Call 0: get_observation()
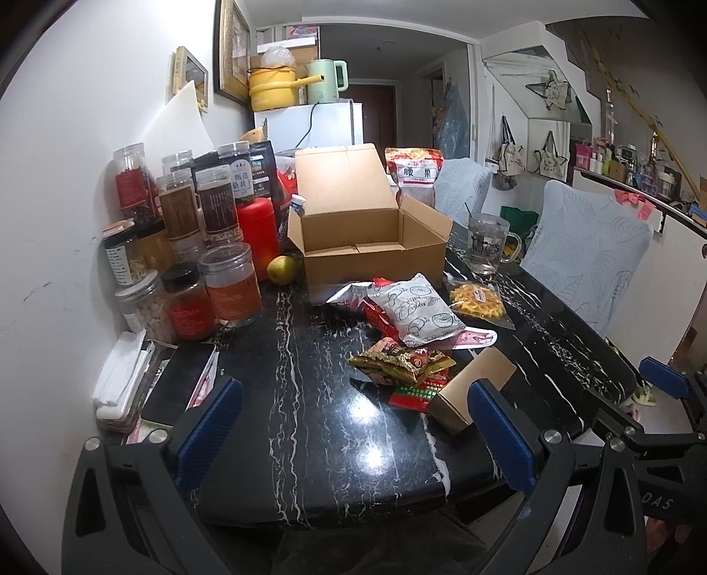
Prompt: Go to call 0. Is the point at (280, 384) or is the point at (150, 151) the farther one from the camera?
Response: The point at (150, 151)

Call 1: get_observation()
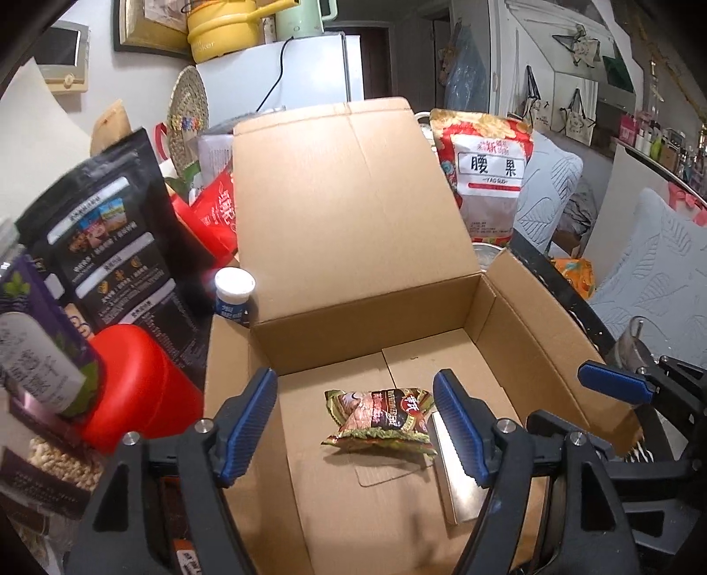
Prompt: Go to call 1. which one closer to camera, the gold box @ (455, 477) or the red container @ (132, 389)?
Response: The red container

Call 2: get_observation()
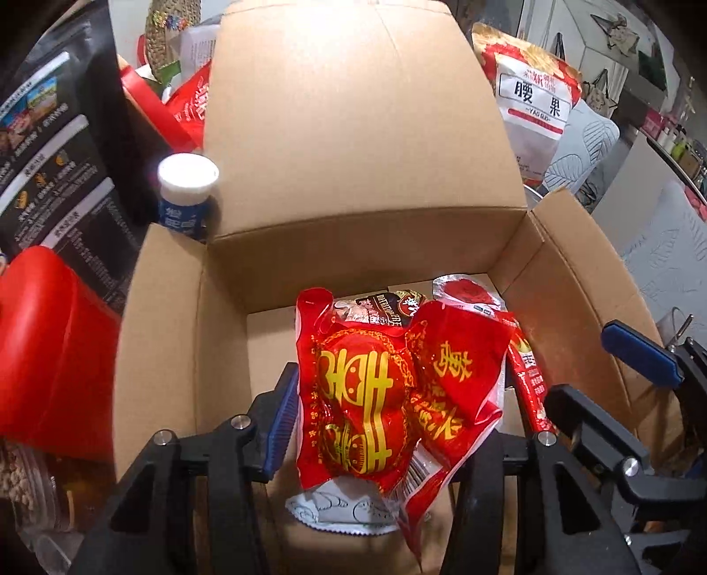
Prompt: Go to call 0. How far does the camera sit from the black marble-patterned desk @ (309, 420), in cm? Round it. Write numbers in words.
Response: Twenty-six centimetres

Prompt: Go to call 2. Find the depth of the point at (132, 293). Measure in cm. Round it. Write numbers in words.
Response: Nine centimetres

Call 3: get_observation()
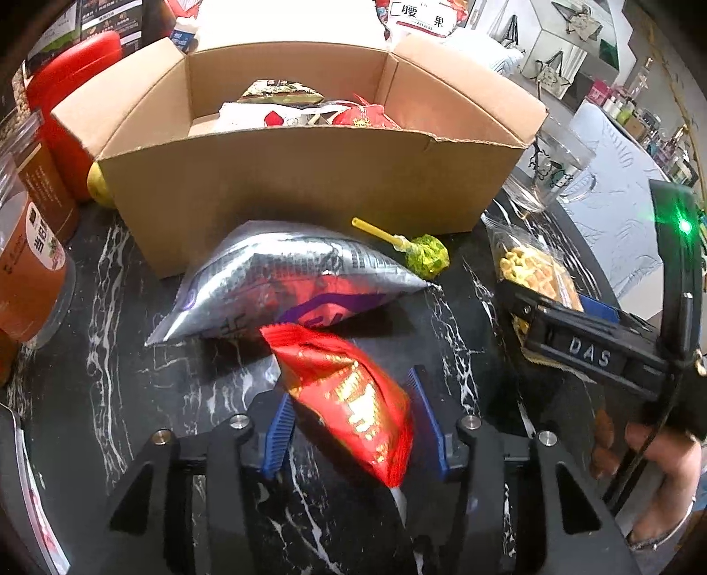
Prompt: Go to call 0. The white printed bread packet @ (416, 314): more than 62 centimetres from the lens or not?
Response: No

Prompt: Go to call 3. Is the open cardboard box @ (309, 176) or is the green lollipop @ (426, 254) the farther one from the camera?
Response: The green lollipop

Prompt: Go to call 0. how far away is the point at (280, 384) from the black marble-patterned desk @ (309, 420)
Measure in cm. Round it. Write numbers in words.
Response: Six centimetres

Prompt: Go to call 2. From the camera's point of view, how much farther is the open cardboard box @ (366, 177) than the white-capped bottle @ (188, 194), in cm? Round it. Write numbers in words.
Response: Four centimetres

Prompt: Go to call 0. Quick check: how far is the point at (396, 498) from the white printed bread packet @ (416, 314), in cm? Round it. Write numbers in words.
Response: Nineteen centimetres

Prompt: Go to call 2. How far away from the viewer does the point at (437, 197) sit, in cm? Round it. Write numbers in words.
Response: Sixteen centimetres

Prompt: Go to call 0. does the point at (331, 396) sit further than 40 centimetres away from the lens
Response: No

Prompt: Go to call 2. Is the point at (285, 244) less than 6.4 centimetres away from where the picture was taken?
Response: No

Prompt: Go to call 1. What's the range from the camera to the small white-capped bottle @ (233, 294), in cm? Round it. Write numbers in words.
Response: Twenty centimetres

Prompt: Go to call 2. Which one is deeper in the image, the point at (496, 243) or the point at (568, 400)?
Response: The point at (496, 243)

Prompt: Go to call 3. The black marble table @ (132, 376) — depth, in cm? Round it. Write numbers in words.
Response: Eleven centimetres

